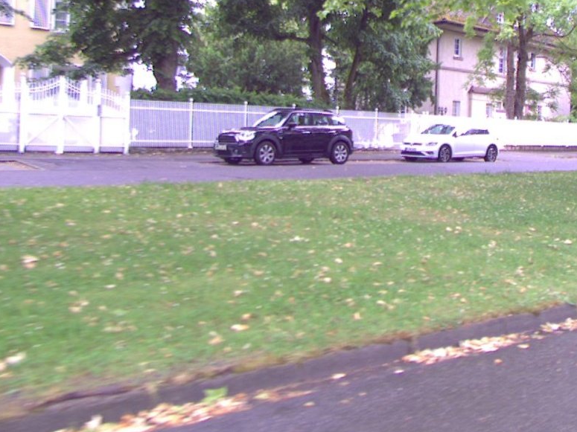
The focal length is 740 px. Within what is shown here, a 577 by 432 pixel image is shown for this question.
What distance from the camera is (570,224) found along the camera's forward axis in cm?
1032

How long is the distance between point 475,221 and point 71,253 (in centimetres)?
553

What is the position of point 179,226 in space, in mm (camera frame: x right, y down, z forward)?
(-1152, 93, 8308)

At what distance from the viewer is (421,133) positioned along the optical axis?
2565cm

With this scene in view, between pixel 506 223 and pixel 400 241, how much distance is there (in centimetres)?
224

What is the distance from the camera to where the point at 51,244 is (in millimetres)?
7312

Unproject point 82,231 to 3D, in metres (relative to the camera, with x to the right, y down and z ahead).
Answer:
(-2.04, 0.13, 7.86)

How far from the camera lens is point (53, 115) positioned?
22194 mm

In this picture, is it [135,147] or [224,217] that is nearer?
[224,217]

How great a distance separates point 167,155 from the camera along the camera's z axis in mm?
22581

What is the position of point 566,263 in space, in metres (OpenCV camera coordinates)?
(3.13, 0.53, 8.05)

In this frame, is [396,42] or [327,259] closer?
[327,259]

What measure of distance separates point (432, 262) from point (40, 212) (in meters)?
4.27

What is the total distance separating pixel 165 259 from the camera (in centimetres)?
709

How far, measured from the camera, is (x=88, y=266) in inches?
268

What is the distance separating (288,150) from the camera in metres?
20.7

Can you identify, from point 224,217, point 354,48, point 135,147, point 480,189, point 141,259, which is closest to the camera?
point 141,259

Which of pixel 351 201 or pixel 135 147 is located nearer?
pixel 351 201

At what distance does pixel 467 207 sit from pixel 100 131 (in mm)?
14688

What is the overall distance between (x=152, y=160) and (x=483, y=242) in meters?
12.3

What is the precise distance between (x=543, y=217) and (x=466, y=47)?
114ft

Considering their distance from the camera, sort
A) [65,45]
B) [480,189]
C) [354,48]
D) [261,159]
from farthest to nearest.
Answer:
1. [354,48]
2. [65,45]
3. [261,159]
4. [480,189]

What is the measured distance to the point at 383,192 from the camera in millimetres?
12495
